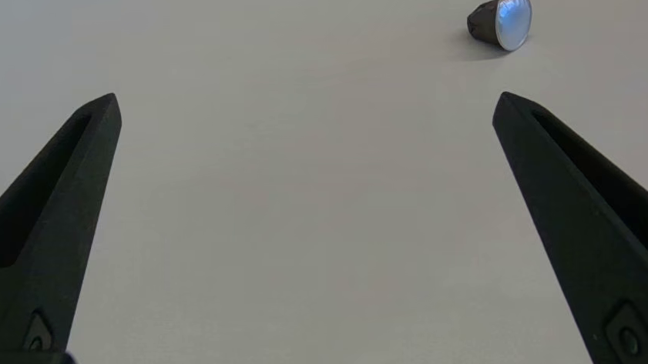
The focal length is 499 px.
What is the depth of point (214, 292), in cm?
20.6
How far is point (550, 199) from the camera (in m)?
0.096
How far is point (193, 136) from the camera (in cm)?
28.3
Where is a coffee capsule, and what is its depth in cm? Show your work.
Position in the image: (504, 21)
Edges: (493, 0), (511, 51)
Apparent size = √((511 - 493)² + (51 - 0)²) = 54 px
Actual size ≈ 3.4 cm
Depth = focal length · actual size / apparent size = 499 · 3.4 / 54 = 31.4 cm
